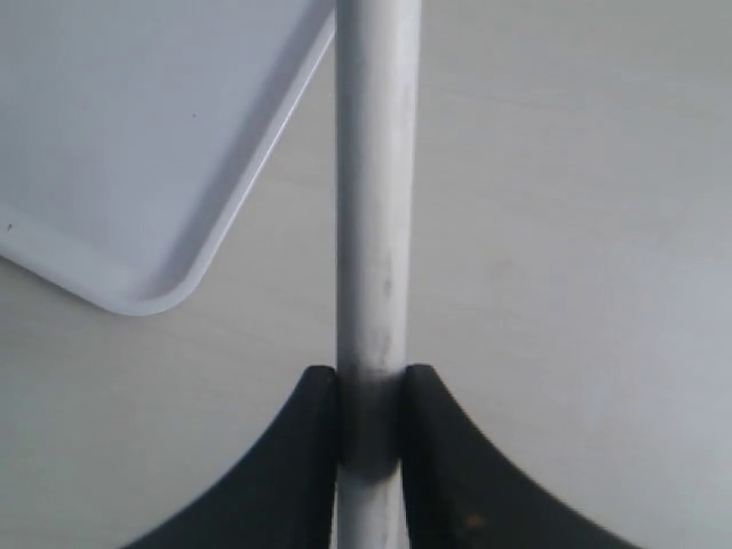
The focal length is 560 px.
<question>From this vantage point, how far off is the spot at pixel <721, 313> in mm? Just the number.</question>
<answer>274</answer>
<question>I need to know: is the spot at pixel <456, 162> over 100 mm from the camera? Yes or no?</question>
<answer>yes</answer>
<question>Guess how far the spot at pixel <591, 230> is from the lens. I need it in mm. Just the number.</question>
<answer>272</answer>
<question>Depth of the spot at pixel <553, 278> from the viewer in mm? Just the number.</question>
<answer>270</answer>
